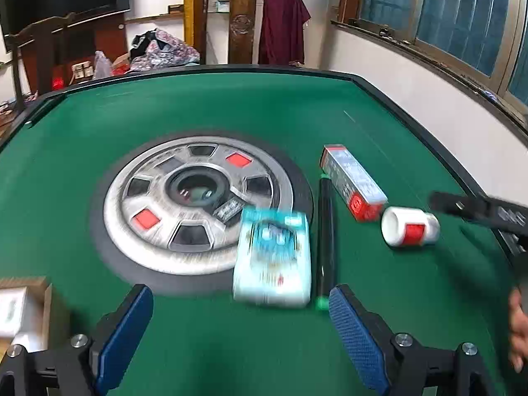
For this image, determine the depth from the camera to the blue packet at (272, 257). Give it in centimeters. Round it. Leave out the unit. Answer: 18
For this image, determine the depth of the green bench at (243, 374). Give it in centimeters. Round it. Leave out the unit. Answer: 14
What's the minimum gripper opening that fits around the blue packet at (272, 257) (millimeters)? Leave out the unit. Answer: 56
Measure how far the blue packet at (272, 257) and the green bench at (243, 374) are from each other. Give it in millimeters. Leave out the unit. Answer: 85
